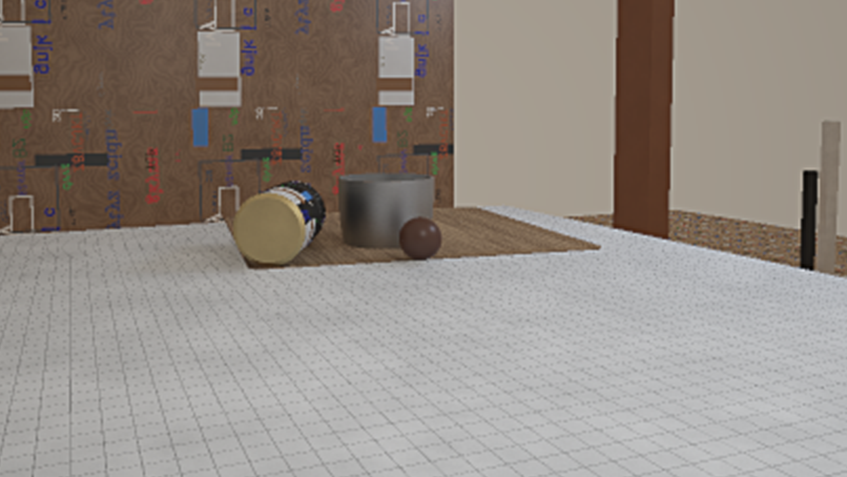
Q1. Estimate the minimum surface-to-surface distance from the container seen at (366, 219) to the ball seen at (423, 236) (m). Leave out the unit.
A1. 0.036

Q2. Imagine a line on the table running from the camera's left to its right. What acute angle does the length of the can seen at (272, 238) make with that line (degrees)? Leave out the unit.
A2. 88

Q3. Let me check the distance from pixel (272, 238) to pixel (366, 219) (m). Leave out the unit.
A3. 0.118

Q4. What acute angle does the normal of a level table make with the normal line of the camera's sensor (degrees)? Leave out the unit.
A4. 80

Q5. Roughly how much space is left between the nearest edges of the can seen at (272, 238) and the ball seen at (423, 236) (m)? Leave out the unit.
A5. 0.080

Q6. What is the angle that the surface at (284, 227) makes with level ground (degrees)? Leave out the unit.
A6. 90

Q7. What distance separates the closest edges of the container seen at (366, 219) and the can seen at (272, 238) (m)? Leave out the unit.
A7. 0.015

